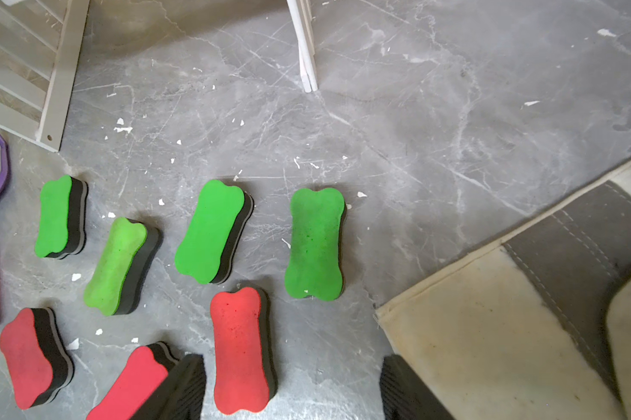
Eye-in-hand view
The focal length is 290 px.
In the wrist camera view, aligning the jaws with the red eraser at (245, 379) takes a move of 0.028 meters to the left and 0.088 meters down.
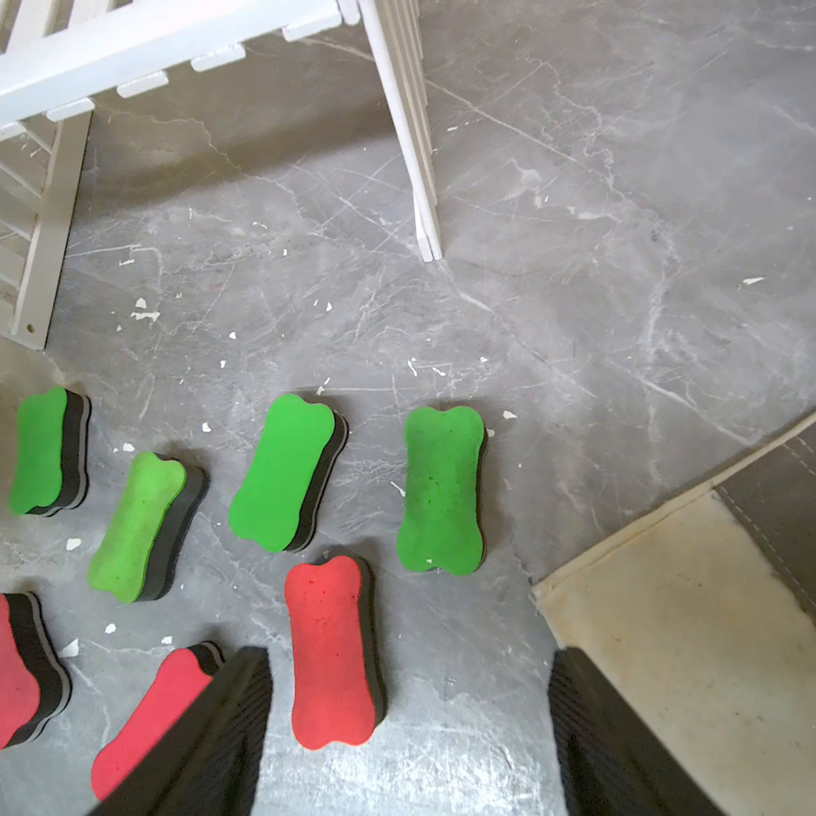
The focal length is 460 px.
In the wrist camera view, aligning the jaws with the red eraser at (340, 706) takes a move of 0.027 meters to the left and 0.103 meters down.
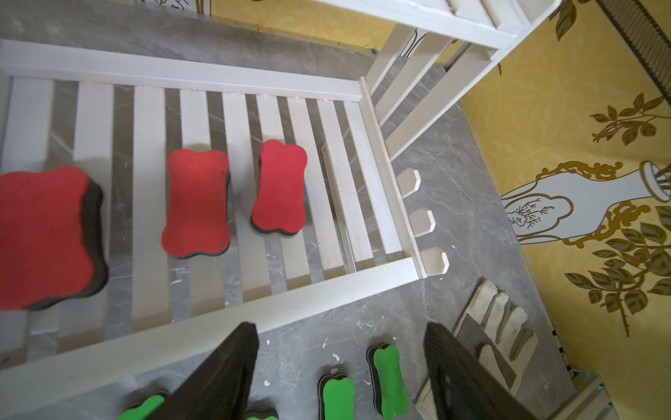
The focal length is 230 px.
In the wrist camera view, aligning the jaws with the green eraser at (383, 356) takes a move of 0.059 meters to the right and 0.211 meters down.
